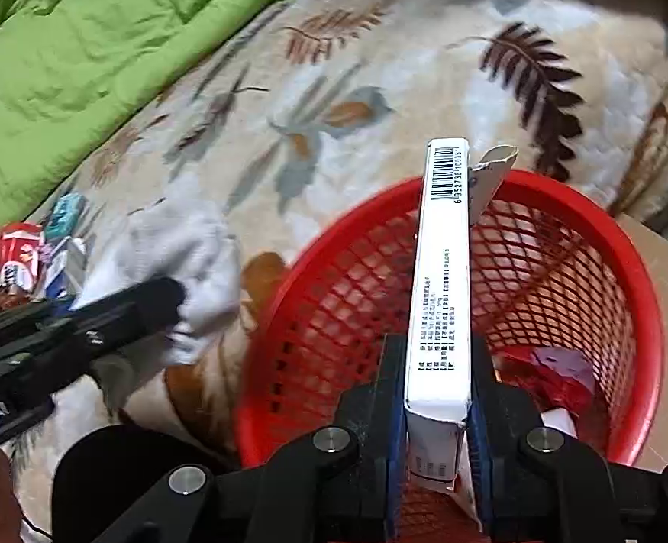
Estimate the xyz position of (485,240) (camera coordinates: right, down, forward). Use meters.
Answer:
(0.084, -0.017, 0.253)

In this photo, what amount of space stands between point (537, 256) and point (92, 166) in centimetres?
65.8

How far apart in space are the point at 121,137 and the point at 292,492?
0.700 metres

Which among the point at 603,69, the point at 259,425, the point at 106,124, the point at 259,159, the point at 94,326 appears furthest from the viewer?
the point at 106,124

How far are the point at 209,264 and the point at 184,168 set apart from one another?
32.1 cm

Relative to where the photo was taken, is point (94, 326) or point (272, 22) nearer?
point (94, 326)

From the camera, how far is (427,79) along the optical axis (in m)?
0.324

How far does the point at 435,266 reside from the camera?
117 millimetres

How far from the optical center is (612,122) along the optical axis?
0.906 ft

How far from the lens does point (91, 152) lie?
68.6cm

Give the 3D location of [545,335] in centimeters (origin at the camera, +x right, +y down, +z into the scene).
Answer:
(12.7, 4.1, 26.3)

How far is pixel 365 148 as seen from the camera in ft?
1.044

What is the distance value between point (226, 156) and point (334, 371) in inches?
9.03

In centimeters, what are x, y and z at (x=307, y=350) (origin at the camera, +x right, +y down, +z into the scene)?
(-1.7, 4.7, 27.5)

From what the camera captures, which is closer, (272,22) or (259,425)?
(259,425)

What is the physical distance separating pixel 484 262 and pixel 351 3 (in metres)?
0.406

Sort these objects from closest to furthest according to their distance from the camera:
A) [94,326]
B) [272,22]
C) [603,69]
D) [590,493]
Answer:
[590,493] → [94,326] → [603,69] → [272,22]

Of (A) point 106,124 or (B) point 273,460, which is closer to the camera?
(B) point 273,460

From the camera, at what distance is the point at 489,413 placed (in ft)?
0.291

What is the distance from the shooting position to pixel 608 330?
0.193 metres

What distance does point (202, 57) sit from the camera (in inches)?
25.91

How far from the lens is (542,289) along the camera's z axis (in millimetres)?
242

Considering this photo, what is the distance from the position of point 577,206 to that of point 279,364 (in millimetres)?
177
